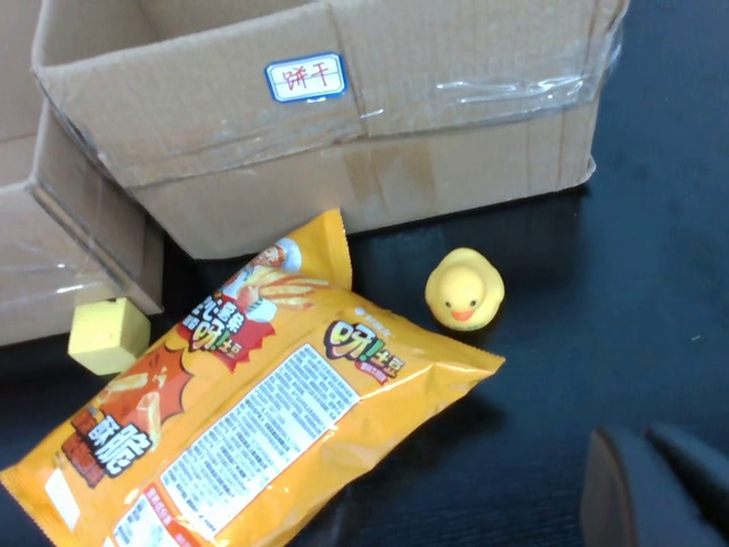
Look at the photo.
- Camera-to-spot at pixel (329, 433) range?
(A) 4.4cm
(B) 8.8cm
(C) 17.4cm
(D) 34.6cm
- D
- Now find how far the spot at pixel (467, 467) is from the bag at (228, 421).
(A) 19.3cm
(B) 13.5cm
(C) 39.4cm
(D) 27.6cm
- B
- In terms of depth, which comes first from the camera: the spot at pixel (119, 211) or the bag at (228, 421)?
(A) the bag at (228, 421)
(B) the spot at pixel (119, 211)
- A
